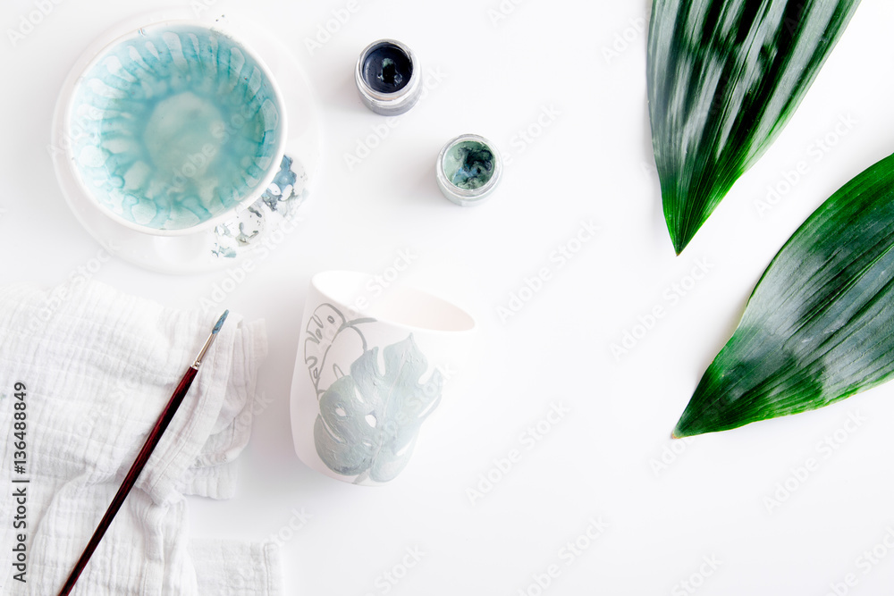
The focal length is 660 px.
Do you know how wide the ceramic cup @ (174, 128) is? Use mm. 118 millimeters
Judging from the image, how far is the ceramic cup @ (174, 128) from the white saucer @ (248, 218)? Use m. 0.064 meters
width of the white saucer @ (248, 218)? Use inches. 5.8 inches
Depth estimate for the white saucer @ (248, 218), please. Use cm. 37.3 centimeters
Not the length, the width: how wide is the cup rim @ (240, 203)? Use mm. 113 millimeters
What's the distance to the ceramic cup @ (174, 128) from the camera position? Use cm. 36.8 centimeters
